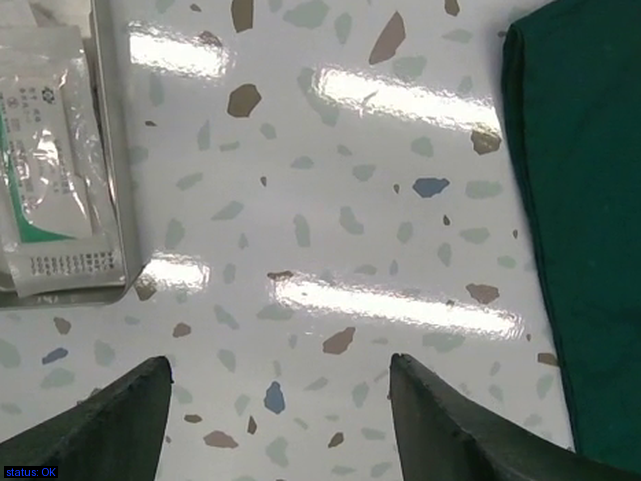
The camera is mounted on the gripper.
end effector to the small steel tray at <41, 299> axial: 9.9cm
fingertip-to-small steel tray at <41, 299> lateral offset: Left 13.5cm
